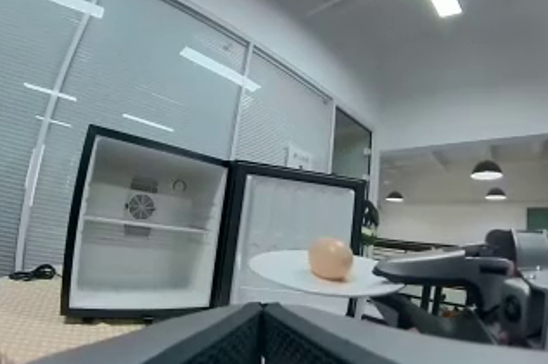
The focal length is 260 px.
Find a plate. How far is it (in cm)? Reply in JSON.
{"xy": [293, 273], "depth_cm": 23.0}
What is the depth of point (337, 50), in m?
2.61
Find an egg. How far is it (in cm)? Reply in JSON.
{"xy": [331, 256], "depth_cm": 23.1}
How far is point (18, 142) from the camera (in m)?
0.97
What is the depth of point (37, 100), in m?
1.02
